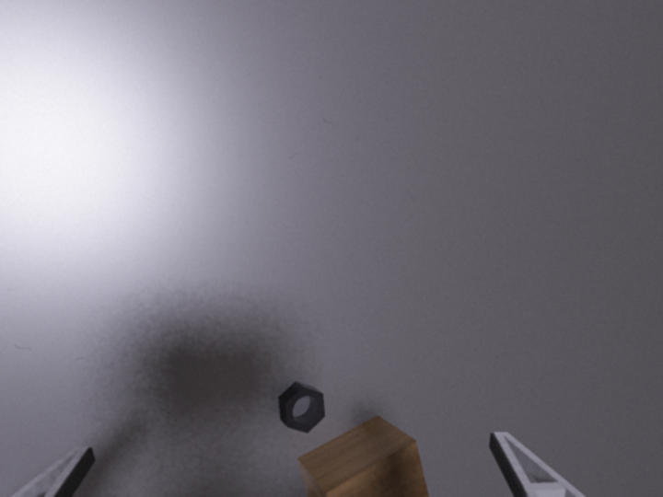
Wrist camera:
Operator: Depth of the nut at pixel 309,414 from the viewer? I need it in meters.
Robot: 0.202 meters
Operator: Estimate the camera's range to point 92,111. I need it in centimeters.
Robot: 16.6 centimeters
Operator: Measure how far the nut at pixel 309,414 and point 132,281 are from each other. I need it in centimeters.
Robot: 10.2 centimeters
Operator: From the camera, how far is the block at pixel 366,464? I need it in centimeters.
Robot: 18.7 centimeters
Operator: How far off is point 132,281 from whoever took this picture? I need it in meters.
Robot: 0.173 meters
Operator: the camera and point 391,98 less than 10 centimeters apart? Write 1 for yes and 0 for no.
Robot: 0
